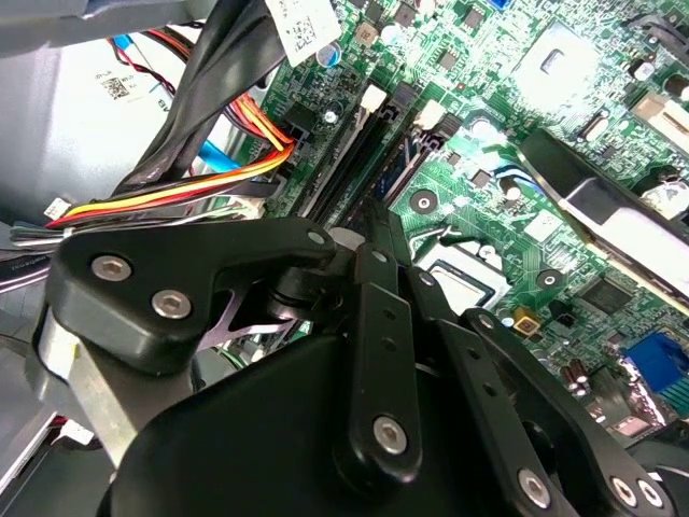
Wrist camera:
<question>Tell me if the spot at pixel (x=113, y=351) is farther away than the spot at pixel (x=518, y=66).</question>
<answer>no</answer>
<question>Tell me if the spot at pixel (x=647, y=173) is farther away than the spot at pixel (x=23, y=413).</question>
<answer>no</answer>
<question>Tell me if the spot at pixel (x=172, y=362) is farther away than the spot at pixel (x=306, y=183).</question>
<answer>no</answer>
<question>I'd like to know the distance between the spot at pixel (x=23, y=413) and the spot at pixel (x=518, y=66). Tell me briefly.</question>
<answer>About 26.6 cm apart.</answer>
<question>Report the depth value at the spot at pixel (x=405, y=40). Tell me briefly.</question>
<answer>Depth: 15.5 cm.</answer>
